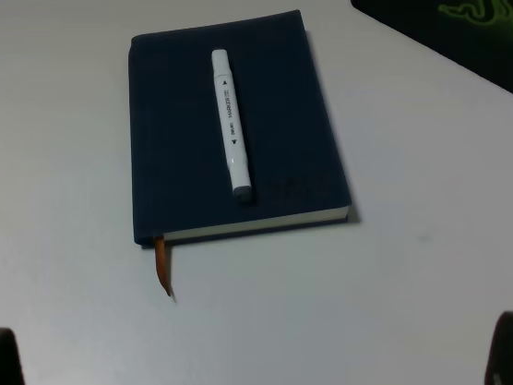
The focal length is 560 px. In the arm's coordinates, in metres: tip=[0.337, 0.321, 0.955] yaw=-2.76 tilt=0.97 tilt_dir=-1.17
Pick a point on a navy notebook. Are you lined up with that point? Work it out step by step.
Navy notebook: pixel (184, 202)
Going straight down, the gripper lands: below the picture
Gap right in the picture ~ -0.042 m
Gap up in the picture ~ 0.188 m
Picture right, in the arm's axes = (cos(yaw), sin(yaw)) = (cos(-2.76), sin(-2.76)) = (-0.928, -0.372)
Picture up, in the arm's axes = (-sin(yaw), cos(yaw)) = (0.372, -0.928)
Move = gap right * picture right + gap up * picture up = -0.042 * (-0.928, -0.372) + 0.188 * (0.372, -0.928) = (0.109, -0.159) m
Target = tip + move = (0.337, 0.321) + (0.109, -0.159) = (0.446, 0.162) m
Distance to move = sqrt(0.109**2 + (-0.159)**2) = 0.193 m
Lined up (within 0.02 m)? 0.193 >= 0.02, so no
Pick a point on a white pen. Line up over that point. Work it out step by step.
White pen: pixel (232, 131)
Going straight down, the gripper lands: below the picture
Gap right in the picture ~ -0.007 m
Gap up in the picture ~ 0.242 m
Picture right, in the arm's axes = (cos(yaw), sin(yaw)) = (cos(-2.76), sin(-2.76)) = (-0.928, -0.372)
Picture up, in the arm's axes = (-sin(yaw), cos(yaw)) = (0.372, -0.928)
Move = gap right * picture right + gap up * picture up = -0.007 * (-0.928, -0.372) + 0.242 * (0.372, -0.928) = (0.097, -0.222) m
Target = tip + move = (0.337, 0.321) + (0.097, -0.222) = (0.434, 0.099) m
Distance to move = sqrt(0.097**2 + (-0.222)**2) = 0.242 m
Already lined up (within 0.02 m)? 0.242 >= 0.02, so no
